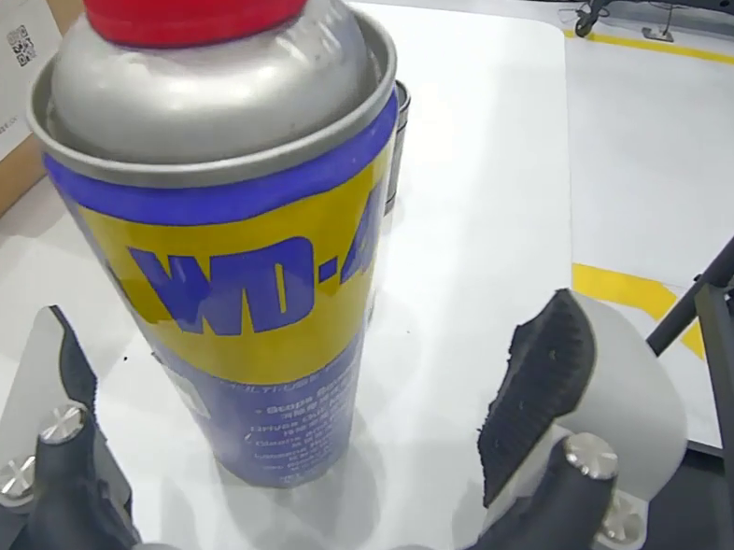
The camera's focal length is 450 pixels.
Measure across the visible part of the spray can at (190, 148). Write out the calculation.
Physical size ≈ 5.3 cm
Endpoints: (43, 148), (390, 148)
Size in the image = 390 - 43 = 347 px
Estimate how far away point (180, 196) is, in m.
0.06
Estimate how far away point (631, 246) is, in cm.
109.5
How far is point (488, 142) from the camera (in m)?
0.31
